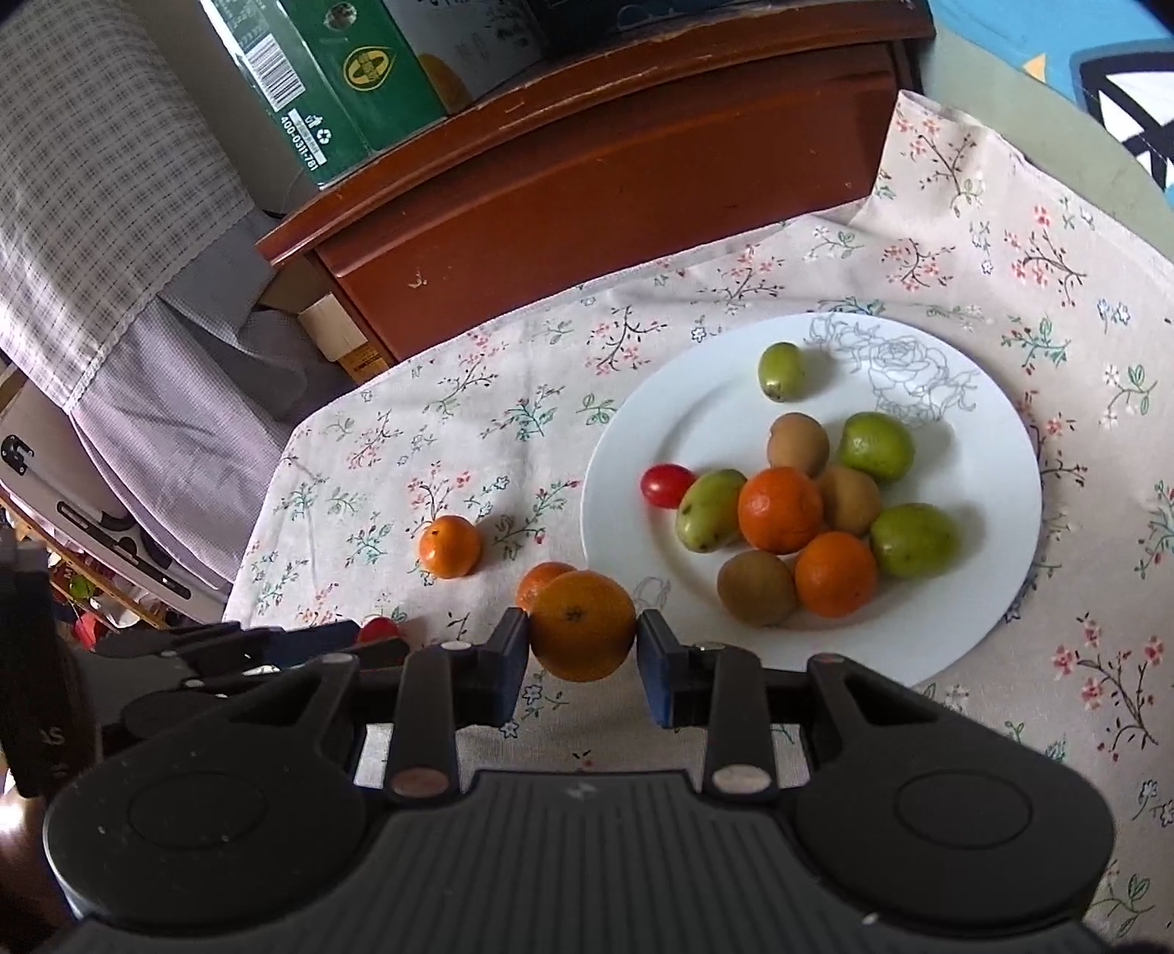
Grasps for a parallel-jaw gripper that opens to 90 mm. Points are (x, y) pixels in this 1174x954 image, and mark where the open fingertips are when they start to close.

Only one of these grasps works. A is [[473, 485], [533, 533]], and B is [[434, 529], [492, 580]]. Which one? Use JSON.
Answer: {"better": "B", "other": "misses"}

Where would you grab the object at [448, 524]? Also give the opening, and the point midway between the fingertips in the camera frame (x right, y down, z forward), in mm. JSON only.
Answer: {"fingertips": [[418, 597], [486, 506]], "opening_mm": 61, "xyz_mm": [-66, 31, 280]}

